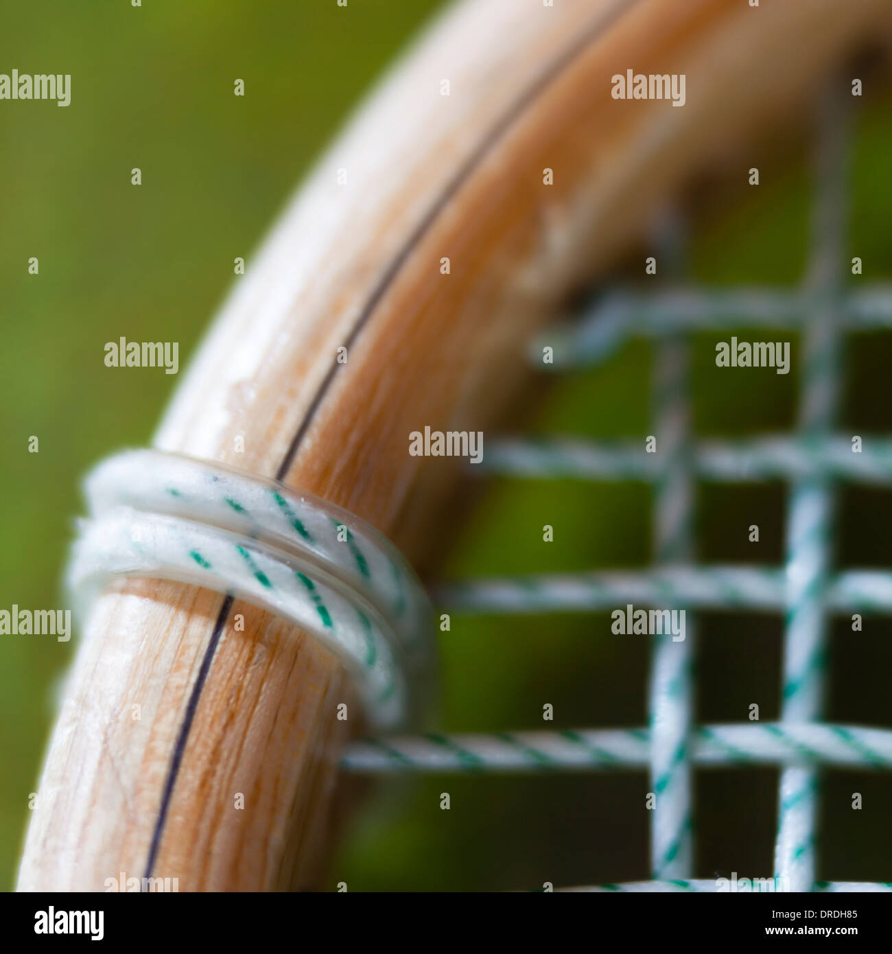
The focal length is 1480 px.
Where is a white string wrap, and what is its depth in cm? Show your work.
Position in the image: (261, 565)
Edge pixels: (87, 479), (430, 645)
Size in the image = sqrt((430 - 87)**2 + (645 - 479)**2) = 381 px
Real size ~ 1.8 cm
Depth = focal length * real size / size in the image = 1480 * 1.8 / 381 = 7.0 cm
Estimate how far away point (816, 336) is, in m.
0.092
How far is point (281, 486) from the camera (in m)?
0.070
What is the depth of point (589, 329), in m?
0.090
